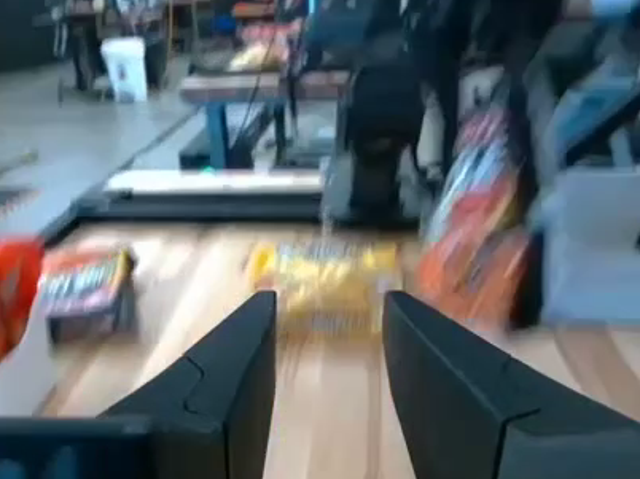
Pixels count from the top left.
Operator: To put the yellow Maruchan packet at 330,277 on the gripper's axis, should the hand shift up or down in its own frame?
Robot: It's down.
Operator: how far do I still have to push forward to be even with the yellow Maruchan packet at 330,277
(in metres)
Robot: 0.303 m along the approach axis.
